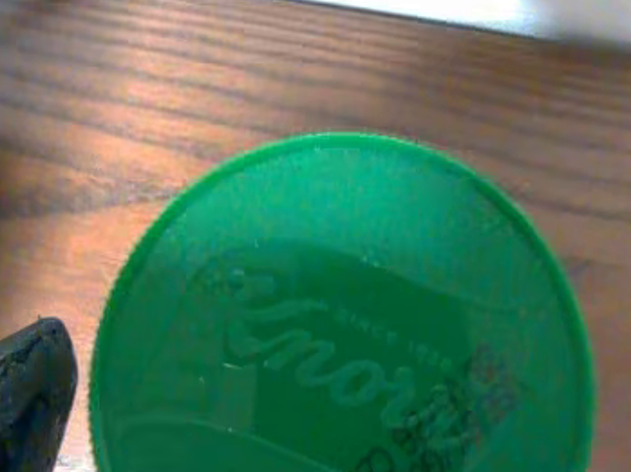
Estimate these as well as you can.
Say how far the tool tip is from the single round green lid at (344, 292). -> 0.025 m
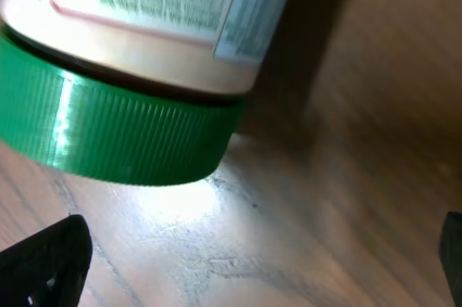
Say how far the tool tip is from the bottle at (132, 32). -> 0.063 m
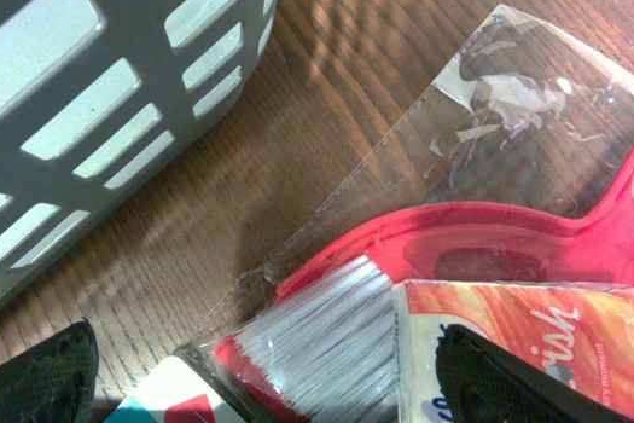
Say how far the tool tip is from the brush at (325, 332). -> 0.069 m
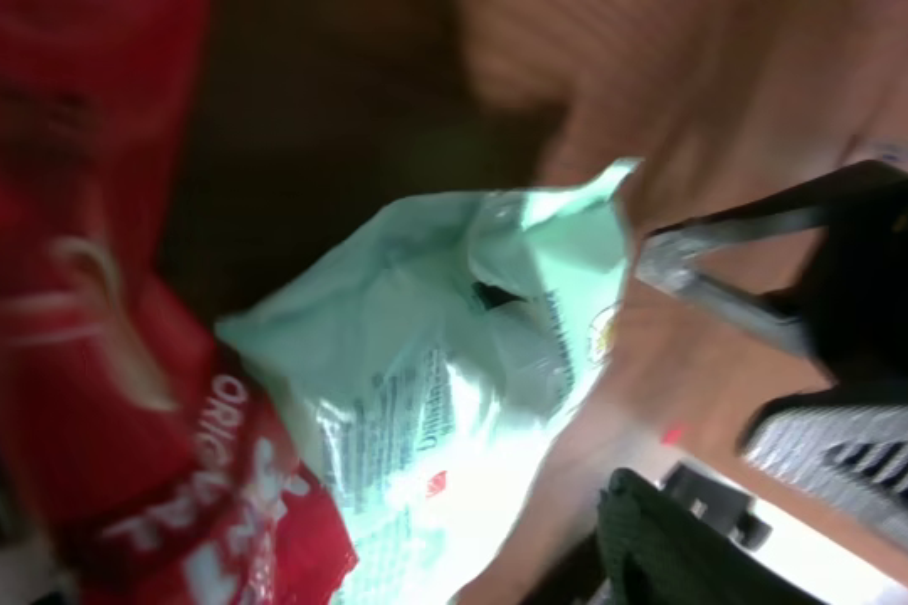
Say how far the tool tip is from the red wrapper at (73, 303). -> 0.062 m
